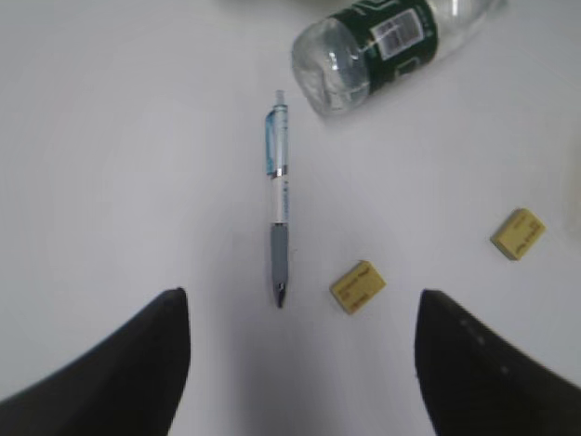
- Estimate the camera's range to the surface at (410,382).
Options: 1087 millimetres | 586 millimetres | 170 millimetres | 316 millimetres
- 316 millimetres
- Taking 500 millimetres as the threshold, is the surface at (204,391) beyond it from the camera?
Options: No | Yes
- No
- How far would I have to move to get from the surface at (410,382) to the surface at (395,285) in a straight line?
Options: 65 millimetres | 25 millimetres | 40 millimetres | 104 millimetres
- 65 millimetres
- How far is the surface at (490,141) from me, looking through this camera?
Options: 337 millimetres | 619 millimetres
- 337 millimetres
